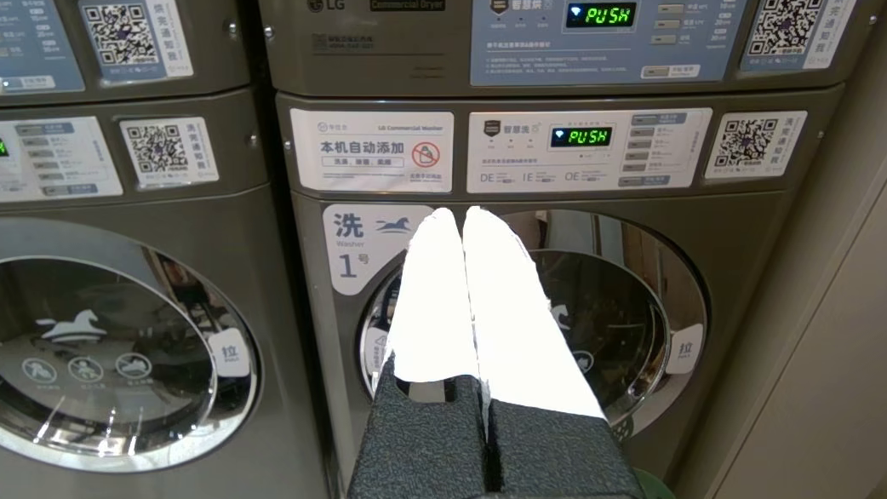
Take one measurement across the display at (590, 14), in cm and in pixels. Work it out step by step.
Real size: about 6.8 cm
Edges: (566, 15), (635, 14)
Size in pixels = sqrt((635 - 566)^2 + (15 - 14)^2) = 69 px
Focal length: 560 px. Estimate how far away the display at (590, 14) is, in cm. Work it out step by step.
Distance from the camera = focal length * real size / size in pixels = 560 * 6.8 / 69 = 55.2 cm
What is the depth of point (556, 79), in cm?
58.0
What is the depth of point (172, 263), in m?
0.747
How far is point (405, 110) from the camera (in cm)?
60.6
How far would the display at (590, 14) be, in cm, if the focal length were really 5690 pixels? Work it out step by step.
Distance from the camera = focal length * real size / size in pixels = 5690 * 6.8 / 69 = 560.8 cm
